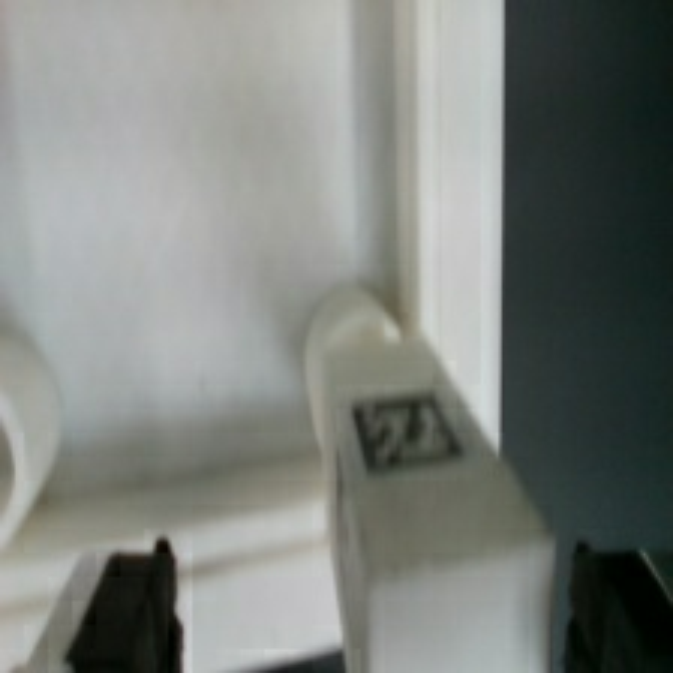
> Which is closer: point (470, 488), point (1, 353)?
Point (470, 488).
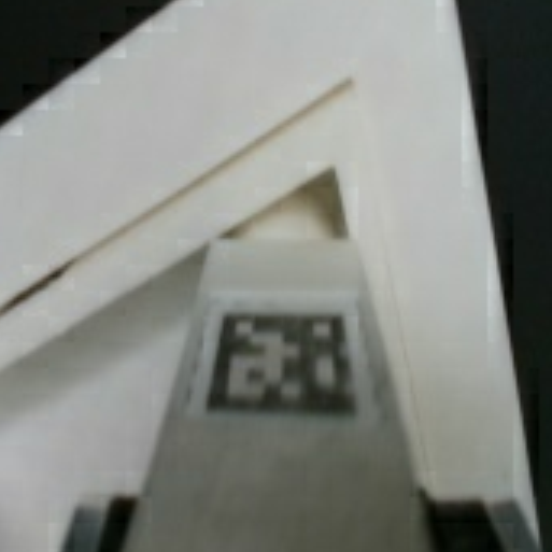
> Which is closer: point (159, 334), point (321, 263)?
Point (321, 263).
